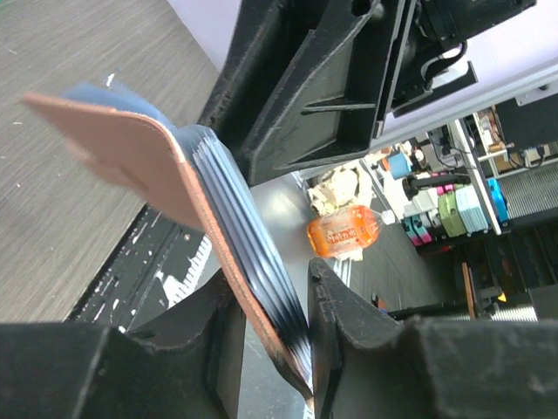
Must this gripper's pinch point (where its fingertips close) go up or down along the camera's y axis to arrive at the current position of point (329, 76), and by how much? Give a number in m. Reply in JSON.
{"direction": "up", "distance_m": 0.072}

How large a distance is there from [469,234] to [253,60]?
16.745ft

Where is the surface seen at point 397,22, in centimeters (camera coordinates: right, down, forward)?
(4.9, -7.8, 15.6)

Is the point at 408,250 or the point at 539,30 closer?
the point at 539,30

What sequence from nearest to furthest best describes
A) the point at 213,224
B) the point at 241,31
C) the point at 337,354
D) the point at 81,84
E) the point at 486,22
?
the point at 337,354, the point at 213,224, the point at 241,31, the point at 486,22, the point at 81,84

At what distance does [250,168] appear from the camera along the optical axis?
0.422 ft

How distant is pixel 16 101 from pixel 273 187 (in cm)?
52.3

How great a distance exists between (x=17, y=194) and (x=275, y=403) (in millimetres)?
509

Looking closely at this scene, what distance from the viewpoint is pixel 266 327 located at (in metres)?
0.099

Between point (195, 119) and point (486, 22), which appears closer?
point (486, 22)

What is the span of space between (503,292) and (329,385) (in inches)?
148.44

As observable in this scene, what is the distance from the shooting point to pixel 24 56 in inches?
18.19

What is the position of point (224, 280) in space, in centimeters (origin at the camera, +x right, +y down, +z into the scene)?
(-1.6, 2.0, 10.8)

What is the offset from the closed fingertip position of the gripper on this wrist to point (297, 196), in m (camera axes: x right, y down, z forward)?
(0.048, -0.050, 0.798)

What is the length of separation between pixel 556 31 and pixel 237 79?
31.54 inches

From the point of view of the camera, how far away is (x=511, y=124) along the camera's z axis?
88.9 centimetres

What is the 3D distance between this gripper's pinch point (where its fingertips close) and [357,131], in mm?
75

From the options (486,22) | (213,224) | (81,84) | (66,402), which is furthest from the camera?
(81,84)

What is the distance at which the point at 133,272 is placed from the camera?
19.55 inches

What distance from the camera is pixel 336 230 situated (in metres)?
0.879

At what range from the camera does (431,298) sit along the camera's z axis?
5.071 metres

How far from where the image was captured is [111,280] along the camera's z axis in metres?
0.466

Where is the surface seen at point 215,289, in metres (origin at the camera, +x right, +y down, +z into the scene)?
(-0.017, 0.021, 0.101)

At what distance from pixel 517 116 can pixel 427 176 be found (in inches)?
24.79

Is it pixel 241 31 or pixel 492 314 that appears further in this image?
pixel 492 314

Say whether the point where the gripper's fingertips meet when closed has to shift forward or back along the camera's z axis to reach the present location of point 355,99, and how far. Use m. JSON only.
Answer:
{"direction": "forward", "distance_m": 0.024}

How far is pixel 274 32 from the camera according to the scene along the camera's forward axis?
16.0 centimetres
